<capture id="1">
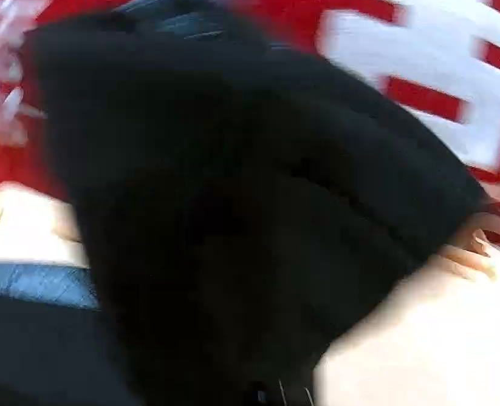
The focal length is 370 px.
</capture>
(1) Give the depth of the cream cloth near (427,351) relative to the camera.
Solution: 25 cm
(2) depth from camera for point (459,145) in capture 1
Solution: 28 cm
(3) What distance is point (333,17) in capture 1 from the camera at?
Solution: 24 cm
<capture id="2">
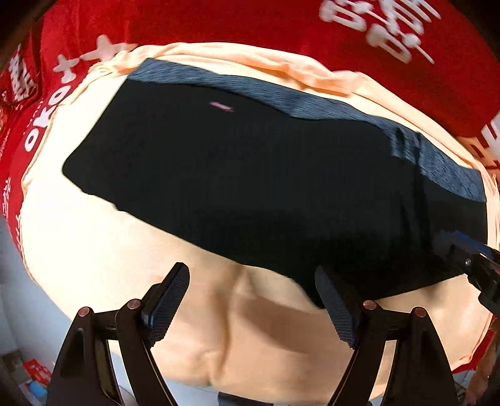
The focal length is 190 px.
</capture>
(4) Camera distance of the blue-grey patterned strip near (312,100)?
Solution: 20 cm
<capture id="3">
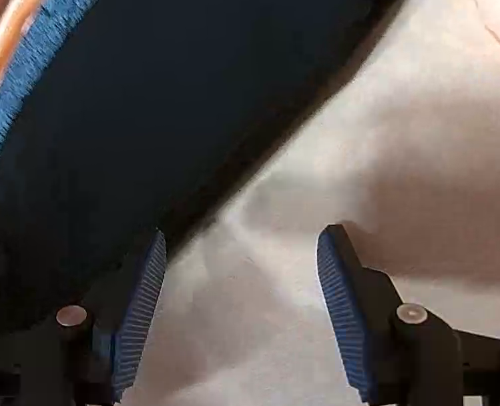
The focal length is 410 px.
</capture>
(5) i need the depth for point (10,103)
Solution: 21 cm
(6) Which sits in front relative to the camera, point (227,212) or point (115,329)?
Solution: Point (115,329)
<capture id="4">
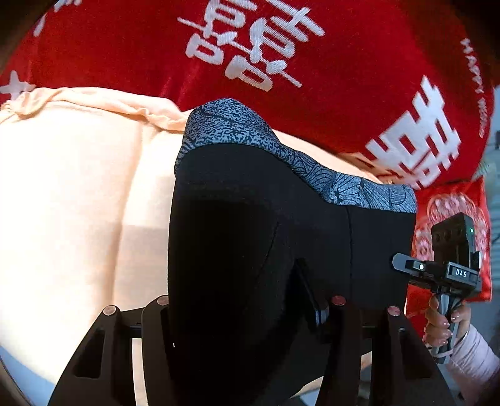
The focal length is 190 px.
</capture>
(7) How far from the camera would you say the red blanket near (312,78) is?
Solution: 22 cm
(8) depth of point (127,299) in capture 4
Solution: 18 cm
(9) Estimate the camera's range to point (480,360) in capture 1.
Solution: 25 cm
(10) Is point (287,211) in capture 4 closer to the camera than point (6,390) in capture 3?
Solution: No
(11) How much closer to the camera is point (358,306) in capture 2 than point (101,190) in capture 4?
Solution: 13 cm
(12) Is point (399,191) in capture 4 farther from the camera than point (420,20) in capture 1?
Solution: No
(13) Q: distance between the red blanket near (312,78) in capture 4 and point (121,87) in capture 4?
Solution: 29 cm
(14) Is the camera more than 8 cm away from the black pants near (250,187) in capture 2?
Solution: Yes
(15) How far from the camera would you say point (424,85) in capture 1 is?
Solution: 26 cm
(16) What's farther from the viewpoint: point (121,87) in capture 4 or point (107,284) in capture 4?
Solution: Point (121,87) in capture 4
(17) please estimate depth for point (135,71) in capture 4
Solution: 19 cm
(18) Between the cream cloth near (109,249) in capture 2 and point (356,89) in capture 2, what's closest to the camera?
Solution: The cream cloth near (109,249) in capture 2
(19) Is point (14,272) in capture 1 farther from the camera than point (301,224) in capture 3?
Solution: Yes
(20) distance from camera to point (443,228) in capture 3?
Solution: 11 cm
